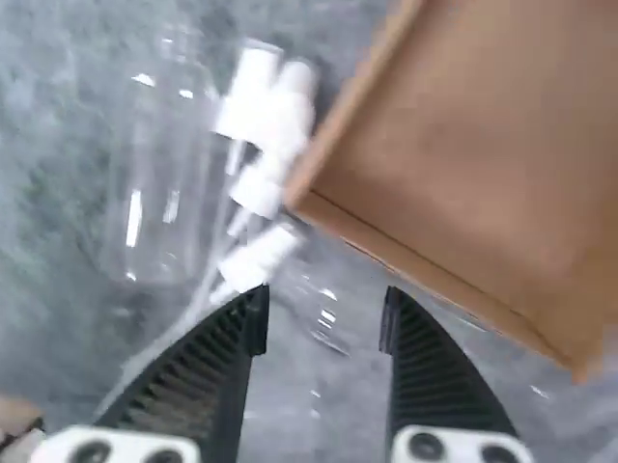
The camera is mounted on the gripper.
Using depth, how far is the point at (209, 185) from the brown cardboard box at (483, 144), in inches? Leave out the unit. 5.3
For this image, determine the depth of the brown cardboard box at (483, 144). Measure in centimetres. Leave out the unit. 20.9
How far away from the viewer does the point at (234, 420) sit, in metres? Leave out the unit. 0.095
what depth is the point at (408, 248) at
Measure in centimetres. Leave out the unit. 22.3
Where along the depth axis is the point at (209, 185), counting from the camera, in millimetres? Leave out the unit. 216
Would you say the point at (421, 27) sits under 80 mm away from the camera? No.
